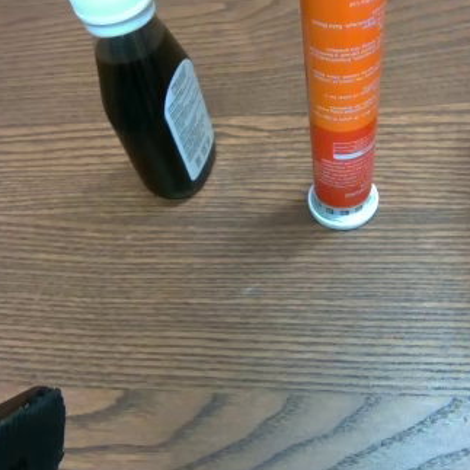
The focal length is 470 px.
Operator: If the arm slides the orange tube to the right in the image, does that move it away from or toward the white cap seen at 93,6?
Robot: away from
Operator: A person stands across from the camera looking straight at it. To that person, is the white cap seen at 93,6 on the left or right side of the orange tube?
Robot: right
